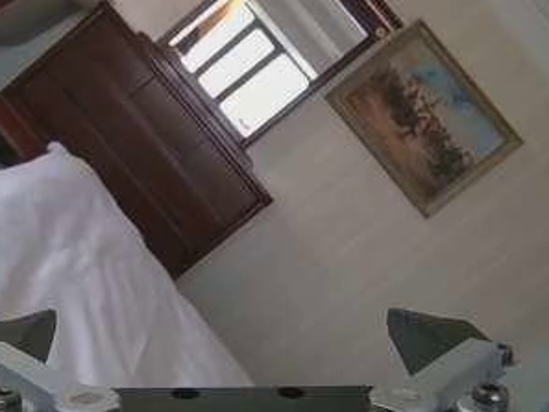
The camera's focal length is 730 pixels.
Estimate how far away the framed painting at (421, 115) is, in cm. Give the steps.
True size ≈ 81.2 cm
Edge pixels: (372, 56), (474, 180)
Size in the image = √((474 - 372)² + (180 - 56)²) = 161 px
Distance = focal length × true size / size in the image = 730 × 81.2 / 161 = 368.2 cm
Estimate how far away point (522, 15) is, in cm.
359.5
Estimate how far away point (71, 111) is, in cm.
328.6
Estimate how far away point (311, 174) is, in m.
3.709
